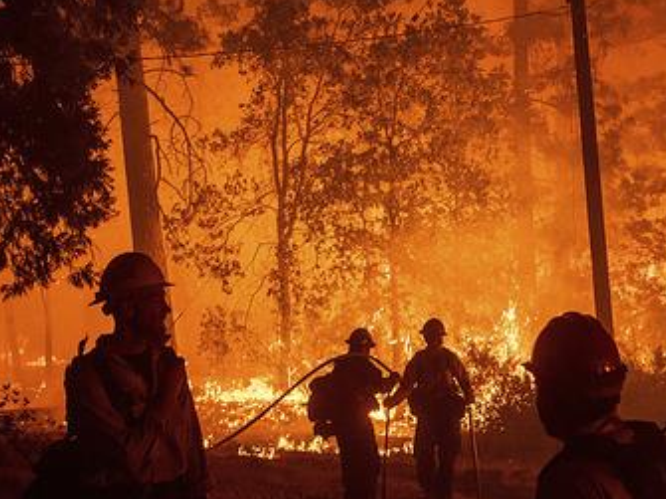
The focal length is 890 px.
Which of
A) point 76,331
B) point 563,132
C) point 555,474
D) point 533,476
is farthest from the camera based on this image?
point 76,331

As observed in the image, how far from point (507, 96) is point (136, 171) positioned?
1232 cm

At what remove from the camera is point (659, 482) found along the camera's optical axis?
7.03 feet

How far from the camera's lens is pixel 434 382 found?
10.2 metres

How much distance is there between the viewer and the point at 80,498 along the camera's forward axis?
3.76 m

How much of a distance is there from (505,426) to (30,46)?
37.4 ft

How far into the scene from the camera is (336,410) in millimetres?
9514

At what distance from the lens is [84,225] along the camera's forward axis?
12452 mm

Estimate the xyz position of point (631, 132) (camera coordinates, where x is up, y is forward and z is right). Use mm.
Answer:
(5023, 37270, 12761)

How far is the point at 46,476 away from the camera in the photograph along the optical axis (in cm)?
380

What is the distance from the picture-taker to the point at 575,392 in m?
2.30

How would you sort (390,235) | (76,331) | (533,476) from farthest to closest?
(76,331), (390,235), (533,476)

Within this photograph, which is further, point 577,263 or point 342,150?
point 577,263

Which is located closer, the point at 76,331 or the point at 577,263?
the point at 577,263

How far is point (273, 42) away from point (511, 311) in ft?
39.7

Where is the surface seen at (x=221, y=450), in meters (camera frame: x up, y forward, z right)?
(-4.16, 18.63, -2.27)

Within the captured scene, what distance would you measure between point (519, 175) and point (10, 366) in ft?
125

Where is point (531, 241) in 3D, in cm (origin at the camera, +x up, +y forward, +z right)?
(28, 3100, 703)

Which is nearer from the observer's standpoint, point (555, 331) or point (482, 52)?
point (555, 331)

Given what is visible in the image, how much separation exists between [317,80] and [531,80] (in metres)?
11.8

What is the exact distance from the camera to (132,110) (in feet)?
67.5

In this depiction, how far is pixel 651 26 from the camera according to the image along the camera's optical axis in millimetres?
38026

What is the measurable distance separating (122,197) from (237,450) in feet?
163
